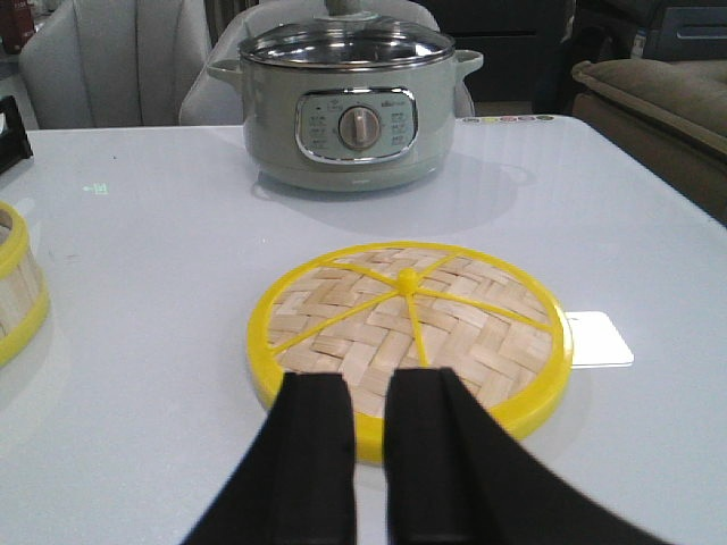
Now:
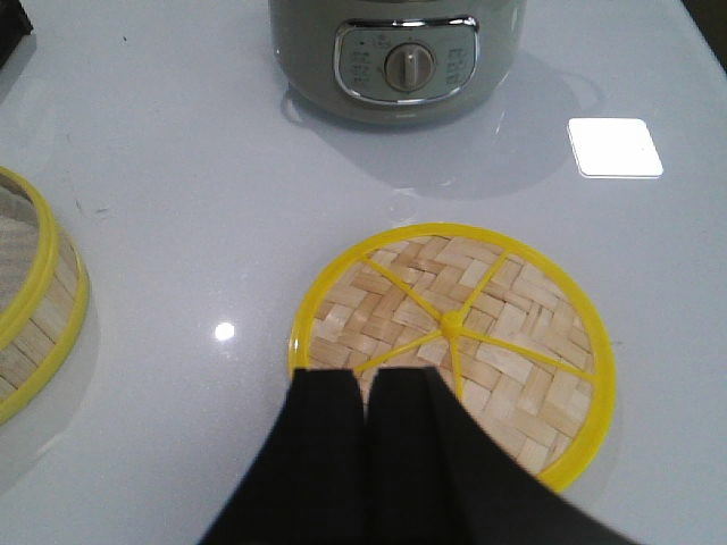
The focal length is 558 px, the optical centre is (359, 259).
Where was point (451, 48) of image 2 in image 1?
[393, 112]
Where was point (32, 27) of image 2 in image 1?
[32, 153]
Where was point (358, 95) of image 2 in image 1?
[318, 158]
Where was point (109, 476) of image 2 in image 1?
[42, 444]
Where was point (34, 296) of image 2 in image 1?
out of view
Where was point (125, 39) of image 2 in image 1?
[115, 158]
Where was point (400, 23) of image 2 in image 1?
[349, 90]
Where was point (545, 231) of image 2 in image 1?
[494, 252]
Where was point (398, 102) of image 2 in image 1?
[353, 161]
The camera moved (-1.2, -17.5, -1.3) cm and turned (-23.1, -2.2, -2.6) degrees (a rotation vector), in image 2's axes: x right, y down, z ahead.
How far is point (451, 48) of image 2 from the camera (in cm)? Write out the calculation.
Match in image 1: (393, 112)
Lens distortion: small
Without the rotation = (393, 112) rotated by (23.1, 2.2, 2.6) degrees = (439, -173)
Disparity in y = -173 − 48 = -221 px
Pixels from centre = -173 − 259 = -432 px
Depth = (focal length × move down − pixels from centre × move ahead) / disparity = (558 × (-17.5) − (-432) × (-1.3)) / (-221) = (-9765 − 561.6) / (-221) = -10326.6 / (-221) = 46.7 cm
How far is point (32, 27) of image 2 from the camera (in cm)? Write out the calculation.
Match in image 1: (32, 153)
Lens distortion: small
Without the rotation = (32, 153) rotated by (23.1, 2.2, 2.6) degrees = (14, -127)
Disparity in y = -127 − 27 = -154 px
Pixels from centre = -127 − 259 = -386 px
Depth = (focal length × move down − pixels from centre × move ahead) / disparity = (558 × (-17.5) − (-386) × (-1.3)) / (-154) = (-9765 − 501.8) / (-154) = -10266.8 / (-154) = 66.7 cm
